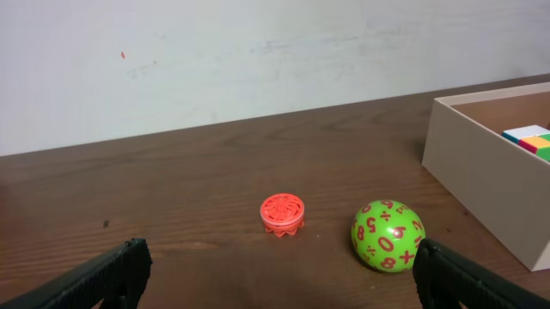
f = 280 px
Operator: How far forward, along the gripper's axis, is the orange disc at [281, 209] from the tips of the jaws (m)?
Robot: Roughly 0.190 metres ahead of the tips.
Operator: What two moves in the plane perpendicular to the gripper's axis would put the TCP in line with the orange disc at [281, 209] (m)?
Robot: It's 0.005 metres right and 0.126 metres down in the gripper's frame.
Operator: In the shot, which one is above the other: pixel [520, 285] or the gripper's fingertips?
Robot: The gripper's fingertips appear above pixel [520, 285] in the shot.
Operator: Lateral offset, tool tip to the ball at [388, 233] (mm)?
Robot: Looks like 95 millimetres right.
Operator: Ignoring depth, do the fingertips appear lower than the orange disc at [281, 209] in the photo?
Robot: Yes.
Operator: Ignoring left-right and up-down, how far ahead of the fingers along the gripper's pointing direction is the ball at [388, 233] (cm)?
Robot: Estimated 11.1 centimetres.
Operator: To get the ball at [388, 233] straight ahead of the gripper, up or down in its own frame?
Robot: For pointing at the ball at [388, 233], the required vertical shift in the end effector's frame is down.
